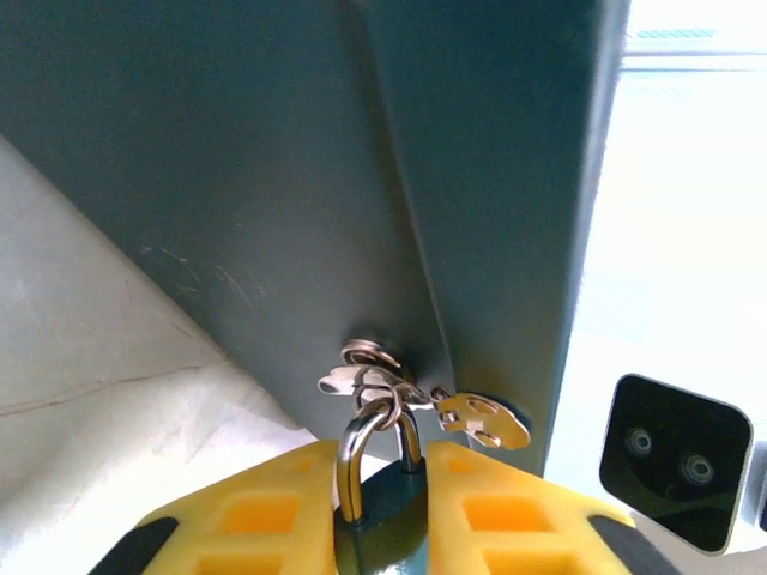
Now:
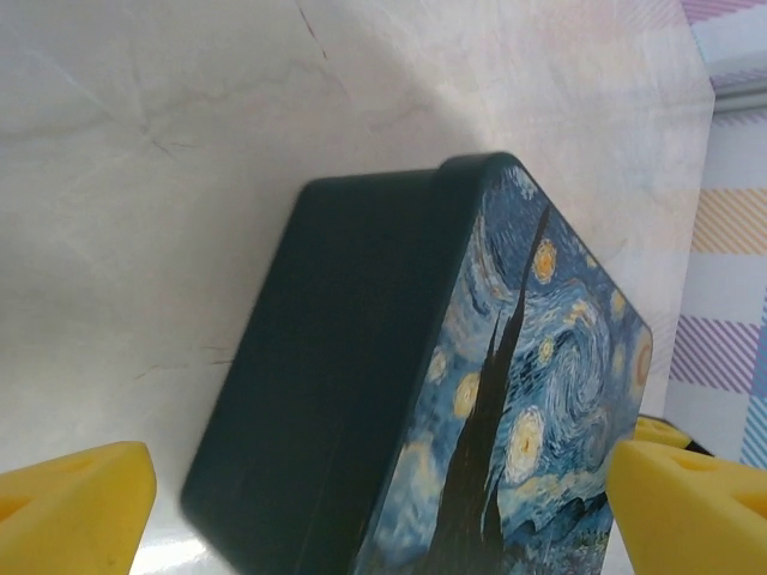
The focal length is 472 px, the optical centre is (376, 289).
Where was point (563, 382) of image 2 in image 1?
moved
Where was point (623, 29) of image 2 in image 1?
out of view
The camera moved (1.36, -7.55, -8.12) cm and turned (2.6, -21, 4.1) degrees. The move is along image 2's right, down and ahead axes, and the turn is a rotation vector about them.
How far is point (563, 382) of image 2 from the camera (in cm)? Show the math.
Same point in image 1: it moved, so can't triangulate
Estimated depth ~ 15.4 cm
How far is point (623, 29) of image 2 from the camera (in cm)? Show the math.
Same point in image 1: out of view, so can't triangulate
Estimated depth ~ 35.6 cm
